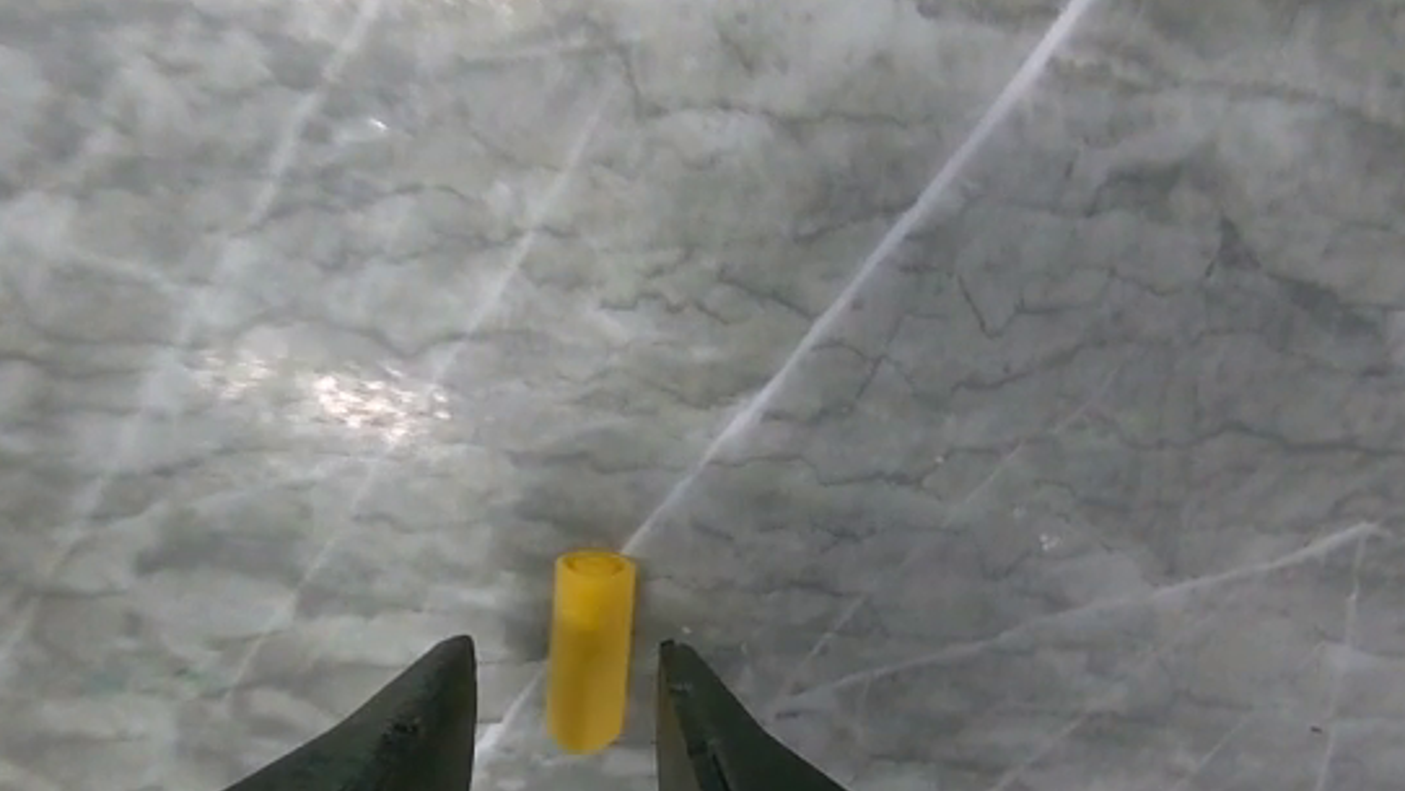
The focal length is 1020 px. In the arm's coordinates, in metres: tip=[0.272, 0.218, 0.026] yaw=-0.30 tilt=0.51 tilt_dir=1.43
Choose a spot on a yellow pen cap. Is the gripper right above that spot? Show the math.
Yellow pen cap: at (592, 652)
Spot straight below the gripper: (568, 638)
Offset right in the picture ≈ 0.004 m
Offset up in the picture ≈ -0.002 m
Picture right, in the arm's axes = (cos(yaw), sin(yaw)) = (cos(-0.30), sin(-0.30)) = (0.955, -0.296)
Picture up, in the arm's axes = (-sin(yaw), cos(yaw)) = (0.296, 0.955)
Move = offset right × picture right + offset up × picture up = 0.004 × (0.955, -0.296) + (-0.002) × (0.296, 0.955) = (0.003, -0.003) m
Goal = tip + move = (0.272, 0.218) + (0.003, -0.003) = (0.275, 0.215) m
Length of the move = √(0.003² + (-0.003)²) = 0.004 m
Lined up (within 0.02 m)? 0.004 < 0.02, so yes
